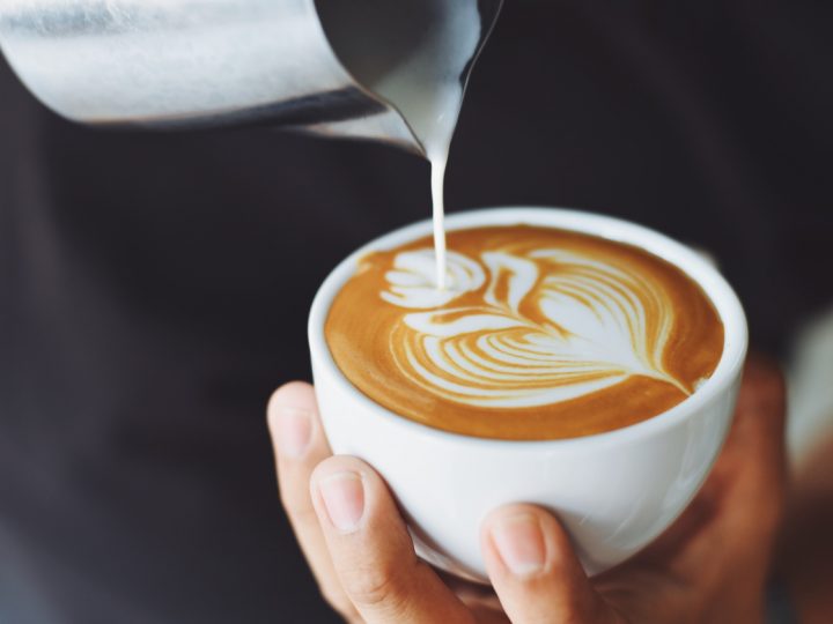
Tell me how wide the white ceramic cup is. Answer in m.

0.093 metres

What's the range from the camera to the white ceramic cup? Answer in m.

0.310 metres

